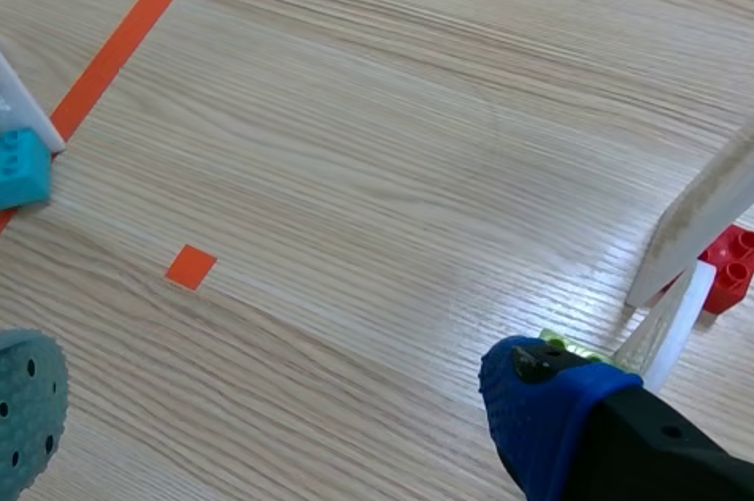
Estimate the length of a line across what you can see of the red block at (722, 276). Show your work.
Real size ≈ 3.9 cm
Edges: (709, 312), (741, 227)
Size in the image = √((741 − 709)² + (312 − 227)²) = 91 px
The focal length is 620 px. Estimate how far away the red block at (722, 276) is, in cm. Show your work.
Distance = focal length × real size ÷ size in the image = 620 × 3.9 ÷ 91 = 26.6 cm
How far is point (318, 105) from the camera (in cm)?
33.9
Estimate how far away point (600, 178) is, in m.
0.307
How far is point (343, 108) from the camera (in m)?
0.336
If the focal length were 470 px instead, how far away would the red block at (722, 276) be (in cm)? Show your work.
Distance = focal length × real size ÷ size in the image = 470 × 3.9 ÷ 91 = 20.1 cm
